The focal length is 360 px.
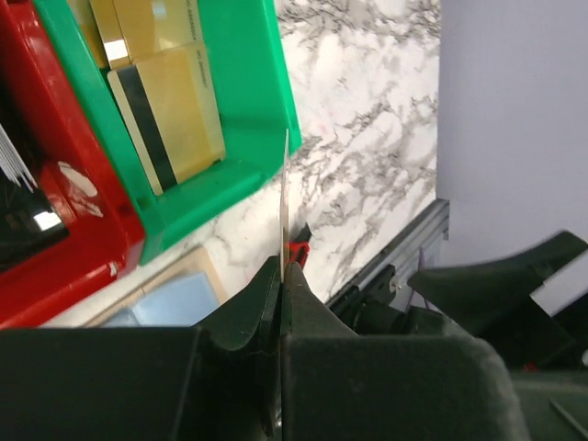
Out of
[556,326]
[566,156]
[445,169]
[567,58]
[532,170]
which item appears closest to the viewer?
[556,326]

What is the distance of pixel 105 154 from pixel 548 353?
0.274 meters

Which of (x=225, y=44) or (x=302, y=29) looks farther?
(x=302, y=29)

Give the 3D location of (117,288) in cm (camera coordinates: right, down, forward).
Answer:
(-12.8, 4.5, 25.6)

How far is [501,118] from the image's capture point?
55.4cm

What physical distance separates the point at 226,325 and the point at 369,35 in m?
0.412

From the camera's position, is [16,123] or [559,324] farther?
[559,324]

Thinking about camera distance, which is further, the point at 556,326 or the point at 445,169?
the point at 445,169

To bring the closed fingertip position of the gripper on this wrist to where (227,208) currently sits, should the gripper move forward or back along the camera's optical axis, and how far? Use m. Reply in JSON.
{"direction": "forward", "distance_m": 0.115}

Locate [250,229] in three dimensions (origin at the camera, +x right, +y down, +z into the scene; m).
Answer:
(-0.043, 0.004, 0.338)

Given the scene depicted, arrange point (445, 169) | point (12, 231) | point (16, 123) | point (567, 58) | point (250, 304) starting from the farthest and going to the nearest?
point (445, 169) → point (567, 58) → point (12, 231) → point (16, 123) → point (250, 304)

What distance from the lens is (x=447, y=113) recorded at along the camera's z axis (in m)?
0.603

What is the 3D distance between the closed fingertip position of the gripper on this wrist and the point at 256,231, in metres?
0.199

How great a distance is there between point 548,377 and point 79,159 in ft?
0.738

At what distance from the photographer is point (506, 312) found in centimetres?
25.4

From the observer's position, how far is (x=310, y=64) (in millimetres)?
345

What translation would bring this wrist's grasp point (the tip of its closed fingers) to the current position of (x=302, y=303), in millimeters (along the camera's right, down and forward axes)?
(8, 2, -54)

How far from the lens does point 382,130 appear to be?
46.8 centimetres

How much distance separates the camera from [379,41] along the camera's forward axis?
0.419 m

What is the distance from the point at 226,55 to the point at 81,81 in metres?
0.116

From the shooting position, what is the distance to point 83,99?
0.144 meters

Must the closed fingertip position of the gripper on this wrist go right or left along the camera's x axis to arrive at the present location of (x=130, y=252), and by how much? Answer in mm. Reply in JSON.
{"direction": "left", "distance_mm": 78}

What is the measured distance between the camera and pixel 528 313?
24.7cm

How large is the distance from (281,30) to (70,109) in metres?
0.222

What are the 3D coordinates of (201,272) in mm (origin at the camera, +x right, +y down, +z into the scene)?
(-73, 37, 279)

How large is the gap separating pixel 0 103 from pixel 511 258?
31.0 centimetres

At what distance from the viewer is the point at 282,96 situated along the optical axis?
0.225 metres
